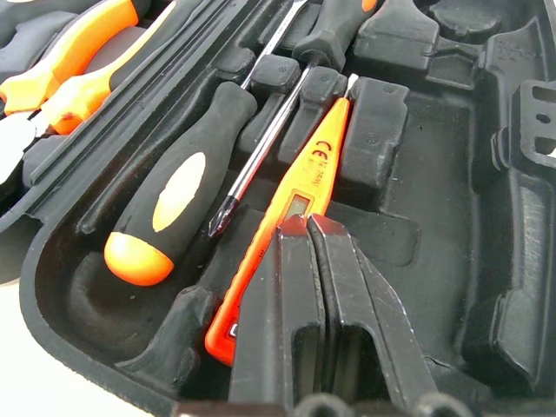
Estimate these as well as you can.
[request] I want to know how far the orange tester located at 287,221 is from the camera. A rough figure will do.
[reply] 10 centimeters
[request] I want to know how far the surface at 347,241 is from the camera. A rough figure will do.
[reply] 8 centimeters
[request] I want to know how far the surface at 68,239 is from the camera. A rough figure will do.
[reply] 10 centimeters
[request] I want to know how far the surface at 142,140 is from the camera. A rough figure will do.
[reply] 12 centimeters
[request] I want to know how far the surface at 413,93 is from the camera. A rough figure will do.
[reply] 15 centimeters
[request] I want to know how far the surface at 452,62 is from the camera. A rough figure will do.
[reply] 16 centimeters
